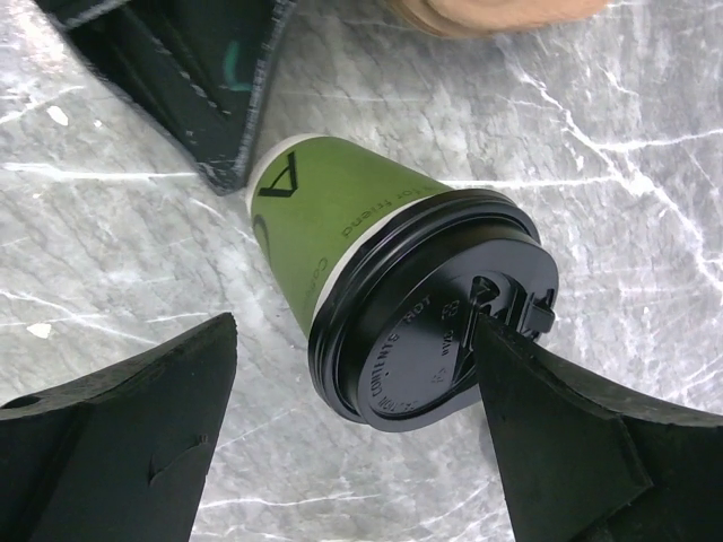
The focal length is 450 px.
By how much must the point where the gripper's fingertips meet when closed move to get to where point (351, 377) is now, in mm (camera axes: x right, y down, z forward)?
(0, 12, -24)

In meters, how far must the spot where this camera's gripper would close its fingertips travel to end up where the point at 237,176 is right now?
0.079

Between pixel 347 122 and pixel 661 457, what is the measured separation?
0.670 feet

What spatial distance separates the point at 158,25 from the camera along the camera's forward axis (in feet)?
0.442

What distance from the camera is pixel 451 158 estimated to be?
0.815ft

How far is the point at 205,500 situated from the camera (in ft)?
0.949

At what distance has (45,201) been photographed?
20.3cm

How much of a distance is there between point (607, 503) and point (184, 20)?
0.530ft

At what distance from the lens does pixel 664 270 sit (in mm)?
326

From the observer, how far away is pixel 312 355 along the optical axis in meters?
0.130

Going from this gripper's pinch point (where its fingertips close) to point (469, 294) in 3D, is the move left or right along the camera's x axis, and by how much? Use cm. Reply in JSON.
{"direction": "right", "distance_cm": 3.5}

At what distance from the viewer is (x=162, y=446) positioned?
96mm

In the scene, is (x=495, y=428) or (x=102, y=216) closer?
(x=495, y=428)

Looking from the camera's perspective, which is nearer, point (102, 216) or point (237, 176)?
point (237, 176)

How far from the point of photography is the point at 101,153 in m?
0.201

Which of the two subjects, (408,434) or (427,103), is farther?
(408,434)

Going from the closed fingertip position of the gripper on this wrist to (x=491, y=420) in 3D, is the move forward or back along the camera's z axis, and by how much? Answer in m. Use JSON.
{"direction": "back", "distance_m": 0.023}

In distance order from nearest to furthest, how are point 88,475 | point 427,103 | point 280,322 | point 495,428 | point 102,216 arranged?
point 88,475
point 495,428
point 102,216
point 427,103
point 280,322

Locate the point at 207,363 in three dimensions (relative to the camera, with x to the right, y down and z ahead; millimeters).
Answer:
(-44, 26, 121)

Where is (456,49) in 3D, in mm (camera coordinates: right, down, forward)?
(45, -113, 228)

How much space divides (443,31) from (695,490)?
0.527 feet

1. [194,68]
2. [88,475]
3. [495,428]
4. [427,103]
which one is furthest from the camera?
[427,103]

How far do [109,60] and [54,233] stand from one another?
10.8 cm

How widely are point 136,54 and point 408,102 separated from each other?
132 millimetres

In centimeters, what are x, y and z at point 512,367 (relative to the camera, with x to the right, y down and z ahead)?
(3.4, 2.4, 10.8)

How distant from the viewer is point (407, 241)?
0.396 ft

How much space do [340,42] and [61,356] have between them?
21.4 cm
